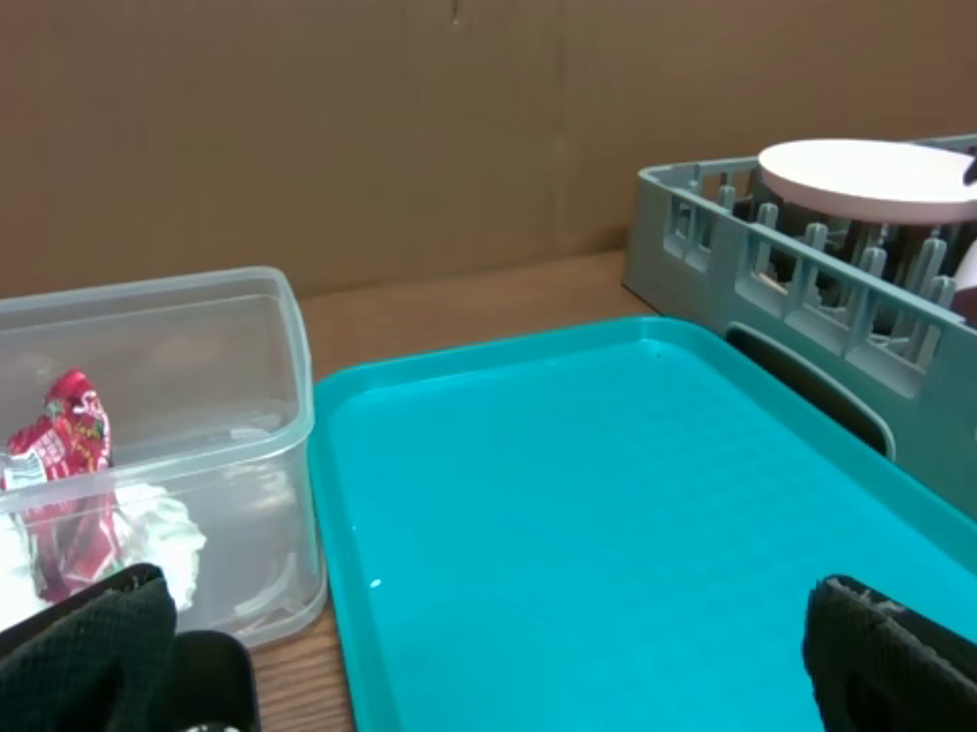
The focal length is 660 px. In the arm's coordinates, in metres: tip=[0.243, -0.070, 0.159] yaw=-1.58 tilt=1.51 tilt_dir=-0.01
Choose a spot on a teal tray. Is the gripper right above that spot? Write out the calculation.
Teal tray: at (656, 507)
Where the gripper would land: below the image
Gap right in the image ≈ 0.087 m
Gap up in the image ≈ 0.206 m
Image right, in the arm's axes = (cos(yaw), sin(yaw)) = (cos(-1.58), sin(-1.58)) = (-0.009, -1.000)
Image up, in the arm's axes = (-sin(yaw), cos(yaw)) = (1.000, -0.009)
Move = gap right × image right + gap up × image up = 0.087 × (-0.009, -1.000) + 0.206 × (1.000, -0.009) = (0.205, -0.089) m
New position = tip + move = (0.243, -0.070) + (0.205, -0.089) = (0.448, -0.159) m
Length of the move = √(0.205² + (-0.089)²) = 0.223 m
Lined up (within 0.02 m)? 0.223 ≥ 0.02, so no
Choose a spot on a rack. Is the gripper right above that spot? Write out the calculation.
Rack: at (715, 224)
Where the gripper would land: below the image
Gap right in the image ≈ 0.162 m
Gap up in the image ≈ 0.407 m
Image right, in the arm's axes = (cos(yaw), sin(yaw)) = (cos(-1.58), sin(-1.58)) = (-0.009, -1.000)
Image up, in the arm's axes = (-sin(yaw), cos(yaw)) = (1.000, -0.009)
Move = gap right × image right + gap up × image up = 0.162 × (-0.009, -1.000) + 0.407 × (1.000, -0.009) = (0.406, -0.166) m
New position = tip + move = (0.243, -0.070) + (0.406, -0.166) = (0.649, -0.236) m
Length of the move = √(0.406² + (-0.166)²) = 0.439 m
Lined up (within 0.02 m)? 0.439 ≥ 0.02, so no
